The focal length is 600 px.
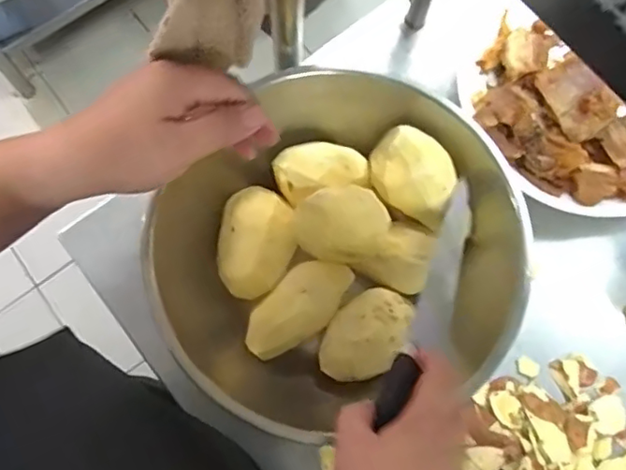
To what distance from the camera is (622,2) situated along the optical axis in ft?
0.666

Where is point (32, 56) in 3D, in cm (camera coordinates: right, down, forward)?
(-75.4, -47.9, 158.4)

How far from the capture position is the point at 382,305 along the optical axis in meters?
0.521

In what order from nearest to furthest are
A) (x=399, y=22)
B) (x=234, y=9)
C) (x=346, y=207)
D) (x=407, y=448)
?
(x=407, y=448), (x=234, y=9), (x=346, y=207), (x=399, y=22)

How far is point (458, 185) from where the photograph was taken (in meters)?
0.524

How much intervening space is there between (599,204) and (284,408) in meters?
0.354

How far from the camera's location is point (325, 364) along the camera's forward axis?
516 millimetres

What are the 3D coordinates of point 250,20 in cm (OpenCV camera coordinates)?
(-4.4, -15.2, 42.2)

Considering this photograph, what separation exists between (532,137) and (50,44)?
4.646 feet

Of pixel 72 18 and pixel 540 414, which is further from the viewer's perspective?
pixel 72 18

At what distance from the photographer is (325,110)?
0.555m

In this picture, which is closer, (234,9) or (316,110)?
(234,9)

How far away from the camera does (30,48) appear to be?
5.110 feet

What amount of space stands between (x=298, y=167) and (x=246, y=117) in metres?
0.156

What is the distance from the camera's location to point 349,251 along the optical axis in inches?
19.50

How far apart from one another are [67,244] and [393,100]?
346mm

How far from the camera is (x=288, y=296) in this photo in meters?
0.516

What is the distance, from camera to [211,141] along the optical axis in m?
0.374

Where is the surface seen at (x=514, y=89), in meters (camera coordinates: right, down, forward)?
(0.205, -0.148, 0.612)

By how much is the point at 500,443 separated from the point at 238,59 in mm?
396

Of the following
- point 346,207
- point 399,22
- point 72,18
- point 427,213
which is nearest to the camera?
point 346,207

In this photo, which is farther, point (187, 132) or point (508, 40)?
point (508, 40)

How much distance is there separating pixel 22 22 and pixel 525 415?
1.497 meters
